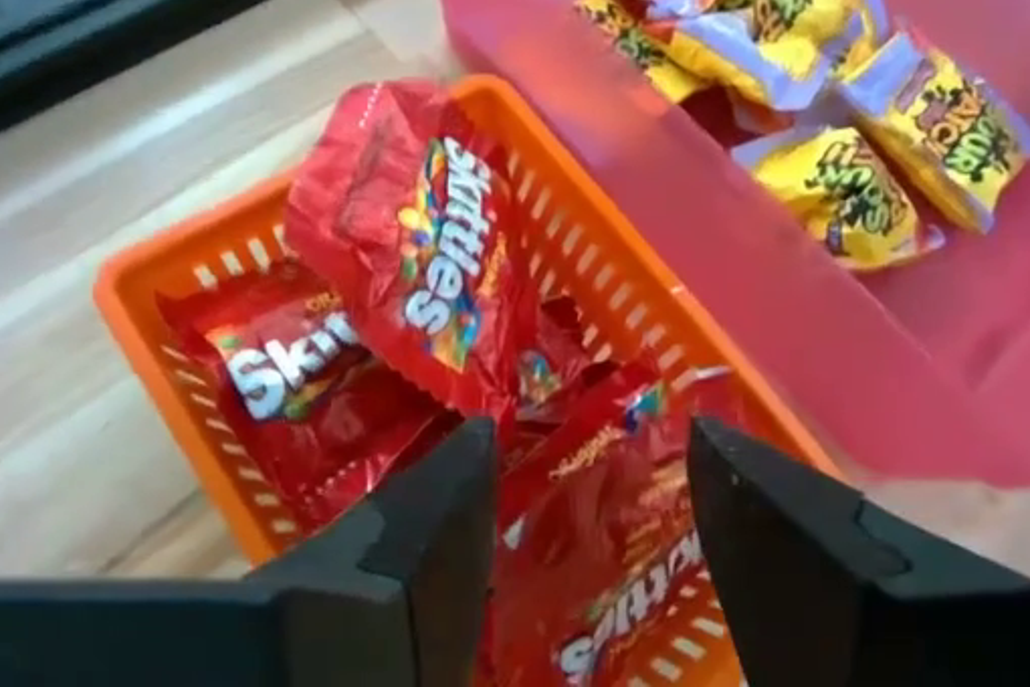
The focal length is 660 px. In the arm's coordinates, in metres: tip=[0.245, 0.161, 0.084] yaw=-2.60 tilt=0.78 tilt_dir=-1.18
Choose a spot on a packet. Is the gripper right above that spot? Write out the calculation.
Packet: pixel (940, 120)
Spot straight below the gripper: (561, 482)
Error right in the image ≈ 0.153 m
Error up in the image ≈ 0.145 m
Image right, in the arm's axes = (cos(yaw), sin(yaw)) = (cos(-2.60), sin(-2.60)) = (-0.857, -0.516)
Image up, in the arm's axes = (-sin(yaw), cos(yaw)) = (0.516, -0.857)
Move = error right × image right + error up × image up = 0.153 × (-0.857, -0.516) + 0.145 × (0.516, -0.857) = (-0.056, -0.203) m
New position = tip + move = (0.245, 0.161) + (-0.056, -0.203) = (0.189, -0.042) m
Distance to move = √((-0.056)² + (-0.203)²) = 0.211 m
Lined up (within 0.02 m)? 0.211 ≥ 0.02, so no
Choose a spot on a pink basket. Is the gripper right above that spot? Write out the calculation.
Pink basket: pixel (976, 364)
Spot straight below the gripper: (561, 482)
Error right in the image ≈ 0.162 m
Error up in the image ≈ 0.056 m
Image right, in the arm's axes = (cos(yaw), sin(yaw)) = (cos(-2.60), sin(-2.60)) = (-0.857, -0.516)
Image up, in the arm's axes = (-sin(yaw), cos(yaw)) = (0.516, -0.857)
Move = error right × image right + error up × image up = 0.162 × (-0.857, -0.516) + 0.056 × (0.516, -0.857) = (-0.110, -0.132) m
New position = tip + move = (0.245, 0.161) + (-0.110, -0.132) = (0.135, 0.029) m
Distance to move = √((-0.110)² + (-0.132)²) = 0.172 m
Lined up (within 0.02 m)? 0.172 ≥ 0.02, so no
